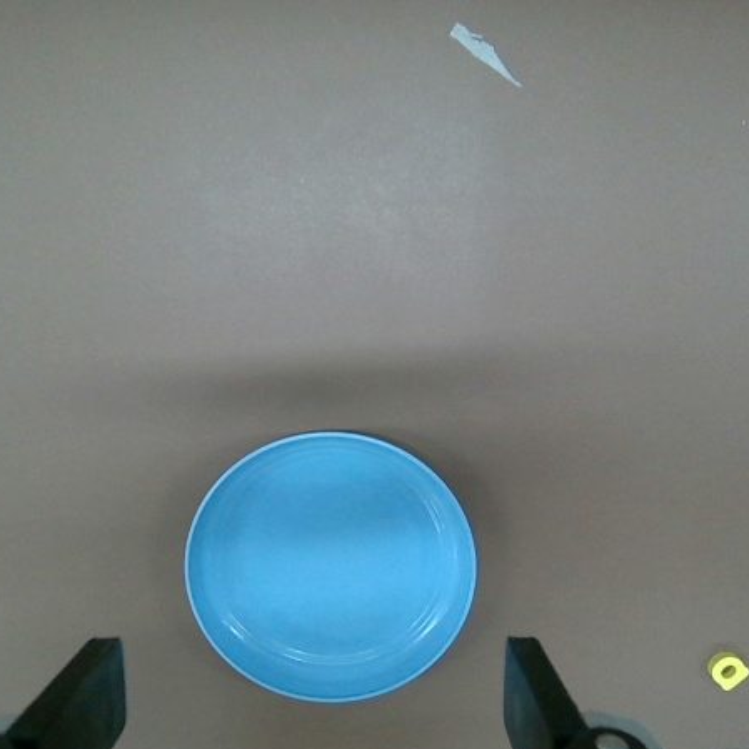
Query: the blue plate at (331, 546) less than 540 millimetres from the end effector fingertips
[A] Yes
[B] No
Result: A
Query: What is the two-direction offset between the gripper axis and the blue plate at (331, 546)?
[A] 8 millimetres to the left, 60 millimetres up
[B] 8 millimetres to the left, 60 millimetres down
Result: B
